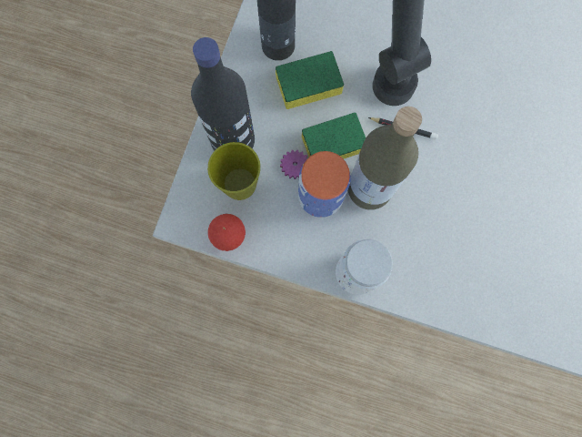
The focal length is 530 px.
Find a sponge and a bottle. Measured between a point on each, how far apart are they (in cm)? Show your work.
Sponge: at (309, 79), depth ~ 90.2 cm
Bottle: at (386, 160), depth ~ 68.5 cm
Gap in the image plane ~ 18.4 cm
Depth gap = 90.2 - 68.5 = 21.7 cm
Total distance = sqrt(gap in the image plane**2 + depth gap**2) = sqrt(18.4**2 + 21.7**2) = 28.5 cm
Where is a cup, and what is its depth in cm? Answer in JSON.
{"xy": [235, 169], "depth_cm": 90.2}
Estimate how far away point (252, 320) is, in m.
1.765
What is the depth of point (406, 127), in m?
0.603
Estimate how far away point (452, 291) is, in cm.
86.5
